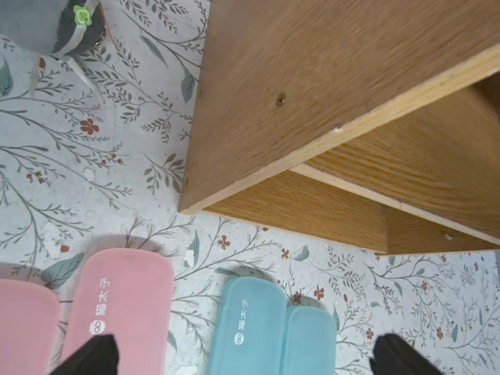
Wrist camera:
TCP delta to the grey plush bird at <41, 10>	left 150 millimetres; up 102 millimetres; forward 171 millimetres
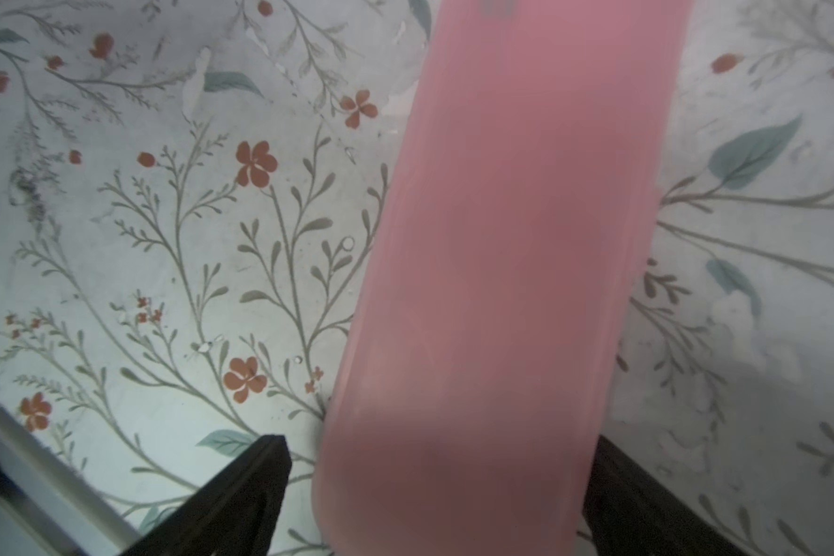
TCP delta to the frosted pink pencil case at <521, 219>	right 31 millimetres; up 55 millimetres; forward 46 millimetres
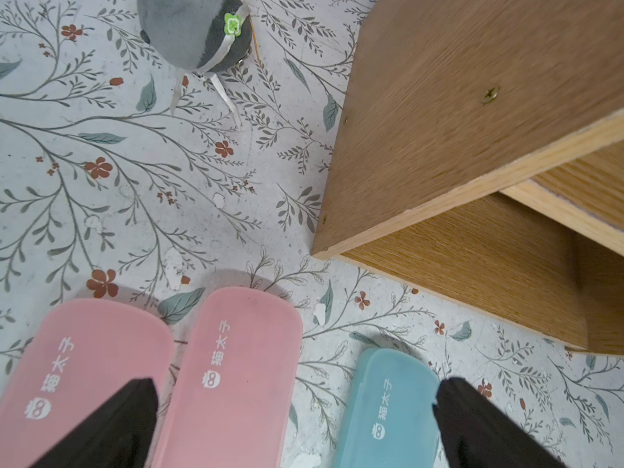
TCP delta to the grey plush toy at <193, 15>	left 73 millimetres; up 107 millimetres; forward 178 millimetres
